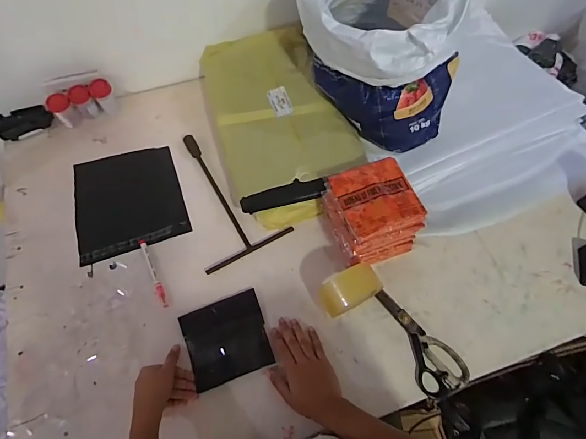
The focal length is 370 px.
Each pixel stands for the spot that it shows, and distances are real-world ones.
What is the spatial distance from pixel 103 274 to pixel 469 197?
71.8 cm

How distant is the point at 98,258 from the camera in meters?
0.690

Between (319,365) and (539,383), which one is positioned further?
(539,383)

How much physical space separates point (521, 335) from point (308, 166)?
18.95 inches

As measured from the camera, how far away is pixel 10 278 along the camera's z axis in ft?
2.220

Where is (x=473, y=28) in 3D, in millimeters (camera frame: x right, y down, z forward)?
(479, -507, 971)

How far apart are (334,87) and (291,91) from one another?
98 millimetres

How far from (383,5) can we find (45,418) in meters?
1.025

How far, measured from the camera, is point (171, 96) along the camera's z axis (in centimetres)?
87.6

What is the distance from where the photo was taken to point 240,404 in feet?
1.914

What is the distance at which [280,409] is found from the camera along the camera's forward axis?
1.888 feet

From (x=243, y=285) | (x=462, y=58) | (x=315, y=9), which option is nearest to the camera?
(x=315, y=9)

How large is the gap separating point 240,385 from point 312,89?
1.928ft

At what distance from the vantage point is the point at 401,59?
585 mm

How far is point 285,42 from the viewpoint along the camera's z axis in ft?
2.686

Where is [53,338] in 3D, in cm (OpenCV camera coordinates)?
(-40.5, 20.1, 62.0)

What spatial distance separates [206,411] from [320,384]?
0.185 metres

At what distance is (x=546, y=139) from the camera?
0.786 metres

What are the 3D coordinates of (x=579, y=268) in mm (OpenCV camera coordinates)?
(533, 91, 682)

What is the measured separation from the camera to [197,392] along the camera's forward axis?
0.580 metres

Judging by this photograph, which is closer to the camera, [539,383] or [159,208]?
[159,208]

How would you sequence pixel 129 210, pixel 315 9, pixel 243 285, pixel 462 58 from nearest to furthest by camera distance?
pixel 315 9 → pixel 243 285 → pixel 129 210 → pixel 462 58

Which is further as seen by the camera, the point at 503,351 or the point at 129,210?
the point at 129,210
